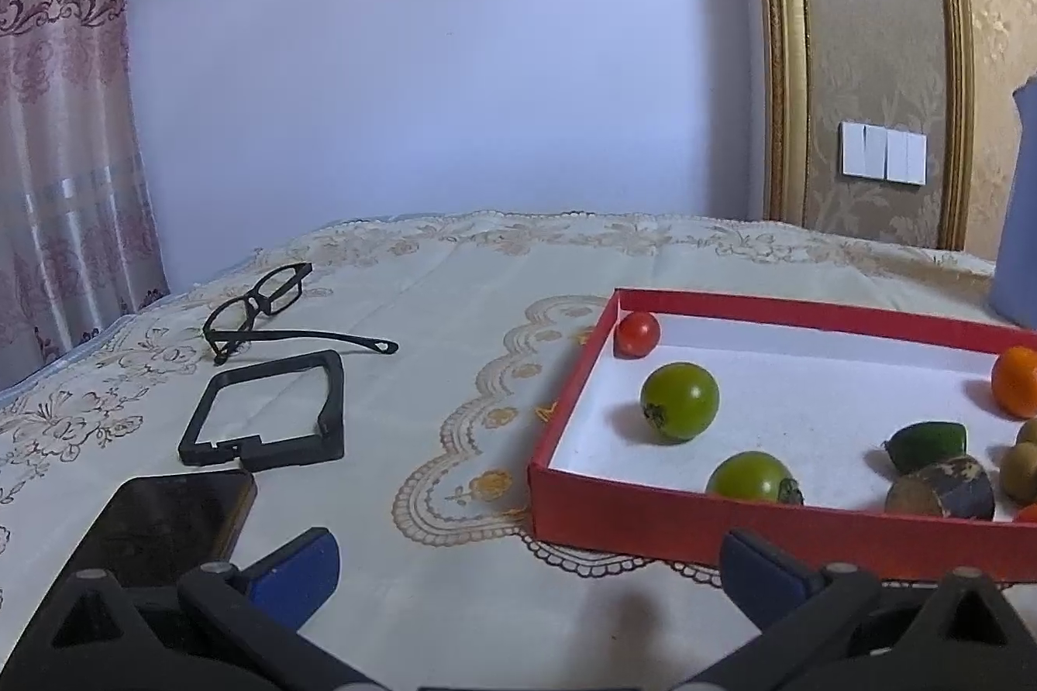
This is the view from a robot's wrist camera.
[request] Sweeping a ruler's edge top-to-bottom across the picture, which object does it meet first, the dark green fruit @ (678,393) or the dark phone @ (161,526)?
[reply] The dark green fruit
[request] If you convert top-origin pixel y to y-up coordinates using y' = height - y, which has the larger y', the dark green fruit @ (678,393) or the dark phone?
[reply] The dark green fruit
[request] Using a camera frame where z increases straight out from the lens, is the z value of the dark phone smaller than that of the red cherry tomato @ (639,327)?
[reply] Yes
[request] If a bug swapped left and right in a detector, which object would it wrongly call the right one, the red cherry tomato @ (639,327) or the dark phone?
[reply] The dark phone
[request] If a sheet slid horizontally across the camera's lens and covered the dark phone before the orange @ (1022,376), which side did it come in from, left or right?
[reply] Left
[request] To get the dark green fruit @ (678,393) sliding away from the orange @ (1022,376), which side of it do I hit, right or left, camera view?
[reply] Right
